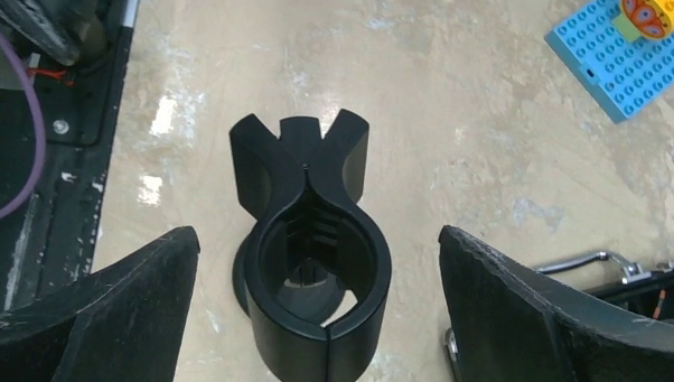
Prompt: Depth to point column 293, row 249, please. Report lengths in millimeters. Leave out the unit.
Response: 171

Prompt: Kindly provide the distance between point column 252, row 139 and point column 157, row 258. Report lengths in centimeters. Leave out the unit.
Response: 7.0

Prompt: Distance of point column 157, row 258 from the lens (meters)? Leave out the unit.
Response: 0.118

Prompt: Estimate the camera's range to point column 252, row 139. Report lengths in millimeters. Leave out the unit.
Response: 177

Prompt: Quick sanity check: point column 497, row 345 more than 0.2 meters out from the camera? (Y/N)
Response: N.

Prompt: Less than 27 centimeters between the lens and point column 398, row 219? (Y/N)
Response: N.

